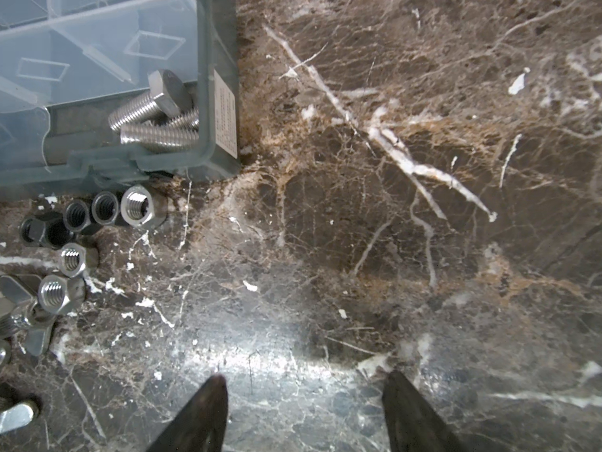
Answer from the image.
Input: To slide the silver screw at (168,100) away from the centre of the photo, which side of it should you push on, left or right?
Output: right
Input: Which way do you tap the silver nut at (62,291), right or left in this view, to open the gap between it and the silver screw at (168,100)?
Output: left
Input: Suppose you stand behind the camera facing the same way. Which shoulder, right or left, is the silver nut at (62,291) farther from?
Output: right
